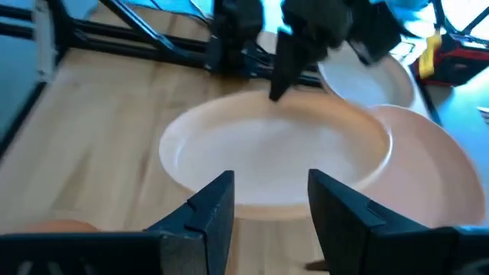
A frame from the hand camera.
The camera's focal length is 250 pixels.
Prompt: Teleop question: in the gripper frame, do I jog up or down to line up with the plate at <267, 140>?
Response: down

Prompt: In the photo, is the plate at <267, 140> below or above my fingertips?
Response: above

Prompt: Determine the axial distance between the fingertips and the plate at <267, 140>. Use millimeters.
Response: 160

